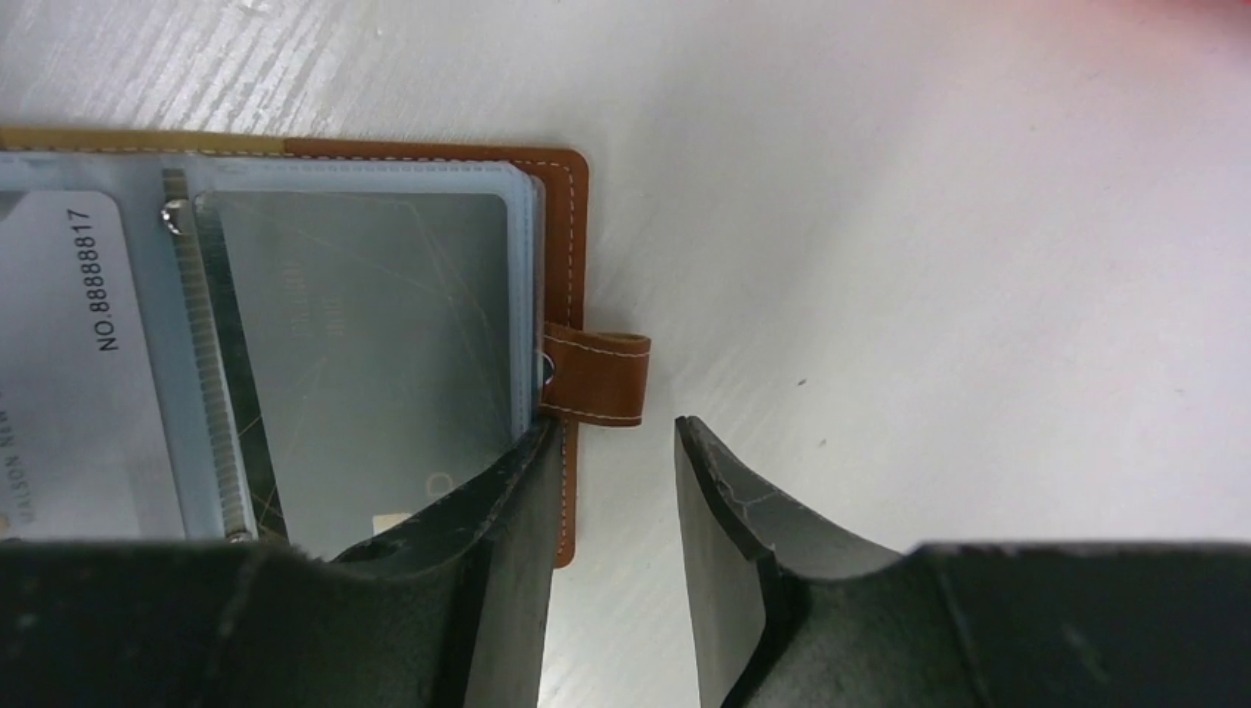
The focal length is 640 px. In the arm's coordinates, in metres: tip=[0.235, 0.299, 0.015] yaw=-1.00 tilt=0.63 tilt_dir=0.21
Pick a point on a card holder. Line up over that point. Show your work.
Card holder: pixel (592, 379)
Going straight down, the gripper lands at: (615, 427)
Error right in the picture: about -0.005 m
Error up in the picture: about 0.014 m
Picture right, in the arm's axes = (cos(yaw), sin(yaw)) = (cos(-1.00), sin(-1.00)) = (0.540, -0.841)
Picture up, in the arm's axes = (-sin(yaw), cos(yaw)) = (0.841, 0.540)
Move = error right * picture right + error up * picture up = -0.005 * (0.540, -0.841) + 0.014 * (0.841, 0.540) = (0.009, 0.012) m
Goal = tip + move = (0.235, 0.299) + (0.009, 0.012) = (0.244, 0.311) m
Distance to move = sqrt(0.009^2 + 0.012^2) = 0.015 m
Lined up before moving (within 0.02 m)? 0.015 < 0.02, so yes
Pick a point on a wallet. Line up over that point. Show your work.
Wallet: pixel (337, 280)
Going straight down, the gripper lands at: (615, 427)
Error right in the picture: about -0.056 m
Error up in the picture: about 0.037 m
Picture right, in the arm's axes = (cos(yaw), sin(yaw)) = (cos(-1.00), sin(-1.00)) = (0.540, -0.841)
Picture up, in the arm's axes = (-sin(yaw), cos(yaw)) = (0.841, 0.540)
Move = error right * picture right + error up * picture up = -0.056 * (0.540, -0.841) + 0.037 * (0.841, 0.540) = (0.001, 0.067) m
Goal = tip + move = (0.235, 0.299) + (0.001, 0.067) = (0.236, 0.366) m
Distance to move = sqrt(0.001^2 + 0.067^2) = 0.067 m
Lined up before moving (within 0.02 m)? 0.067 >= 0.02, so no
